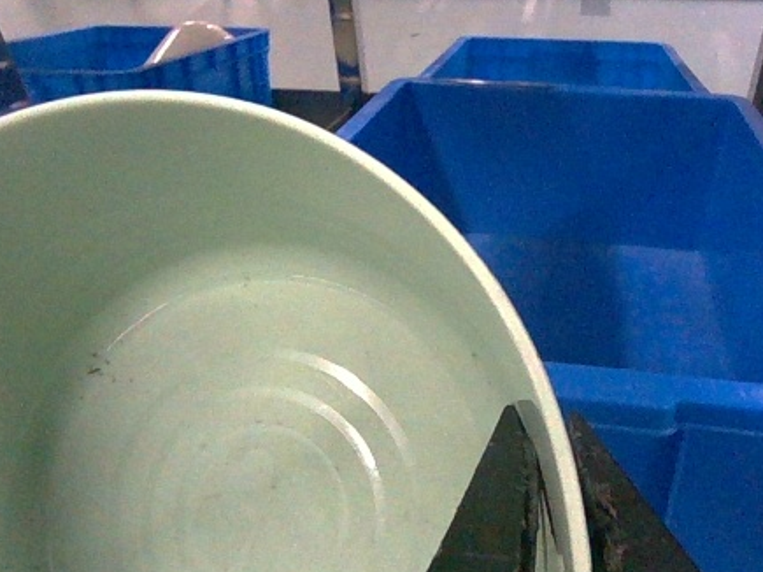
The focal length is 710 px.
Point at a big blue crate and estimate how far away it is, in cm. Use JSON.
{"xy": [477, 58], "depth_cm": 111.5}
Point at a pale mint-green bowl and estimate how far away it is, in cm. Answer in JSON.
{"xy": [213, 369], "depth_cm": 12.1}
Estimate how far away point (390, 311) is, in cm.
11.3
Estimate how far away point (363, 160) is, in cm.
8.2
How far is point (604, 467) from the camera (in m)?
0.082
